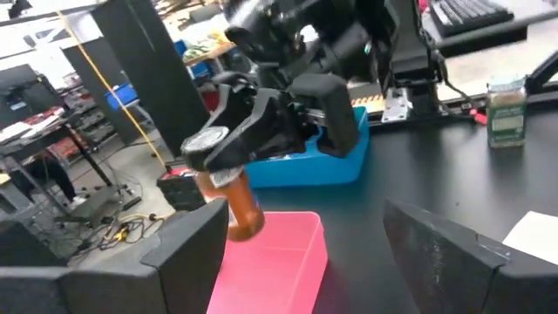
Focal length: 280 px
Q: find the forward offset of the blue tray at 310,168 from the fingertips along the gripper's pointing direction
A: Around 37.1cm to go.
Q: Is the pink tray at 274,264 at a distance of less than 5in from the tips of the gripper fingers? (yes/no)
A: no
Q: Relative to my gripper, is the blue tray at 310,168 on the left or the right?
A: I'm going with right.
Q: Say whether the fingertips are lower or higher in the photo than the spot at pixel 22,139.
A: The fingertips are lower in the photo.
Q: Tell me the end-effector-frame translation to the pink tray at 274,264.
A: Go 2.1cm left, 22.0cm down and 22.7cm forward.
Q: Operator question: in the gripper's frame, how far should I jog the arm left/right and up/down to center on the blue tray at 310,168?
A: It's 4.0cm right and 13.1cm down in the gripper's frame.
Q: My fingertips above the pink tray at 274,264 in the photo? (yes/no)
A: Yes.
